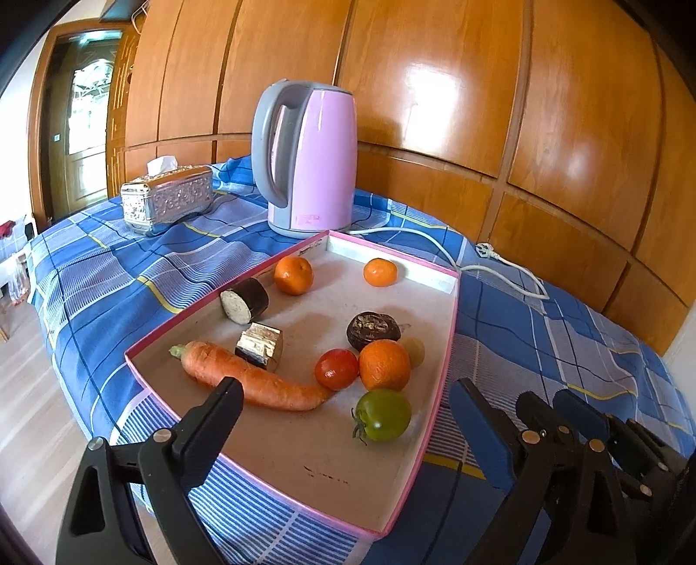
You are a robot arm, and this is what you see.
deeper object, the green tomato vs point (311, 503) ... green tomato
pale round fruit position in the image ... (416, 351)
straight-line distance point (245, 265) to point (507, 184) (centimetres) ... 50.8
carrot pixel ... (248, 378)
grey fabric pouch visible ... false
